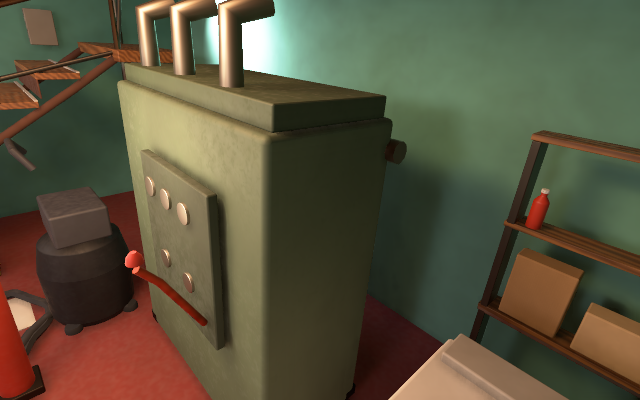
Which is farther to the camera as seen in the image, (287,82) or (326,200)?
(287,82)

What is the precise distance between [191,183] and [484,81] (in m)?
1.802

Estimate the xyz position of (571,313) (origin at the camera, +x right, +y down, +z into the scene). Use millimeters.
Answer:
(1501, 677, 2108)

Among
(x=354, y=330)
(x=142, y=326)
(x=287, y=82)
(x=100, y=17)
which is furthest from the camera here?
(x=100, y=17)

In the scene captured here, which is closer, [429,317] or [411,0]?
[411,0]

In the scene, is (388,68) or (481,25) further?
(388,68)

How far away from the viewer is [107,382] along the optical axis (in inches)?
91.83

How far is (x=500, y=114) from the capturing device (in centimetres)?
213.3

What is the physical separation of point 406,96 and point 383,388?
206.3cm

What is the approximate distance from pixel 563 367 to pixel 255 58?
370.9 cm

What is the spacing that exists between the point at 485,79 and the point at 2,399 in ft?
11.454

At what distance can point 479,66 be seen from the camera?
2.155 metres

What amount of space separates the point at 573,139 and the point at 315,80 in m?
2.153

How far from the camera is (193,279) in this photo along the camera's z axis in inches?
69.33

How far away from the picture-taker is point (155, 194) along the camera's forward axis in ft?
6.147

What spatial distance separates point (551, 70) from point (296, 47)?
83.57 inches

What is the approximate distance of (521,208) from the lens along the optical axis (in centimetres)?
176.7

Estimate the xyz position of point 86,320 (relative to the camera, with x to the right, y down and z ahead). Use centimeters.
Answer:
(-178.8, 92.3, 270.5)

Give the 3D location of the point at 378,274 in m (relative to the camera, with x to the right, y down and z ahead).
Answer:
(0.528, 0.673, 3.189)

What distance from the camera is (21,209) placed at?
4.266m

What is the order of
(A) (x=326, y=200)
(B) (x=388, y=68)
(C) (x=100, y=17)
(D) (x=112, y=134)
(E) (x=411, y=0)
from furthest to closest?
(D) (x=112, y=134)
(C) (x=100, y=17)
(B) (x=388, y=68)
(E) (x=411, y=0)
(A) (x=326, y=200)

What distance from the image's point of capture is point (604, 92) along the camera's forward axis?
176.1 cm

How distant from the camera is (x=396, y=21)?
8.137 feet
